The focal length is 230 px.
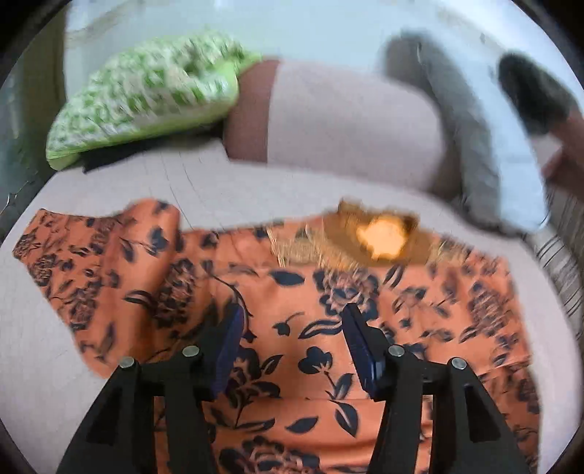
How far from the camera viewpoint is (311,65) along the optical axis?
0.319 metres

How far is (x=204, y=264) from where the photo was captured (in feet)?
0.676

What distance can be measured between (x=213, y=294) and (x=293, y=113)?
32.7 cm

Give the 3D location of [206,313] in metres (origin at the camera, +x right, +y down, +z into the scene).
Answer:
(-0.071, 0.055, 0.173)

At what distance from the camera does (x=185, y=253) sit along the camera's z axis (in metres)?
0.208

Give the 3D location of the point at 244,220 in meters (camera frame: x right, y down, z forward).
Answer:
(-0.055, -0.031, 0.256)

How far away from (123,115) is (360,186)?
42.9cm

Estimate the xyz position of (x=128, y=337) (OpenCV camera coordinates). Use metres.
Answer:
(-0.118, 0.065, 0.121)

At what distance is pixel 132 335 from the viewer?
0.125 meters

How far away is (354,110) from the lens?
1.111ft

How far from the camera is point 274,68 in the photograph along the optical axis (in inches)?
12.56

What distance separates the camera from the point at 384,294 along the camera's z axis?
20.8 centimetres

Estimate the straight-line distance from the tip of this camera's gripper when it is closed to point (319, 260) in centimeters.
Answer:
10.8

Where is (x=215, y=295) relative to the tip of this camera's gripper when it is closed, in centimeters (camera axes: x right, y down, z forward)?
(-6.6, 0.7, 5.5)

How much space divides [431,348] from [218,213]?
27.4 cm

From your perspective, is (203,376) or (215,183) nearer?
(203,376)

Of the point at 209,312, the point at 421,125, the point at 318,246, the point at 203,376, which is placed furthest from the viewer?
the point at 421,125

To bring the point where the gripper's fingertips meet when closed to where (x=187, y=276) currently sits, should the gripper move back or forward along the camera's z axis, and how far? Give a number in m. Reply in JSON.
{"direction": "forward", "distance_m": 0.062}

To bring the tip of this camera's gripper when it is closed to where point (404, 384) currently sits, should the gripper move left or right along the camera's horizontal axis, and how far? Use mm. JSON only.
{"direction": "right", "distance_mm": 36}

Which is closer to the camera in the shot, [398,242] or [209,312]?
[209,312]

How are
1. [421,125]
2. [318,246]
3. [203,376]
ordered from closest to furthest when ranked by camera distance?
[203,376]
[318,246]
[421,125]

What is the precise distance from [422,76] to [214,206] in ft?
1.955

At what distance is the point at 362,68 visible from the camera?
44.1 cm

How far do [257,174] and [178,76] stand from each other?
0.207 m

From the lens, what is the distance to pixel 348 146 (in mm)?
375

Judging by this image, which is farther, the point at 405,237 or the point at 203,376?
the point at 405,237

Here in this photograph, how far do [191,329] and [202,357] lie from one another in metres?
0.106
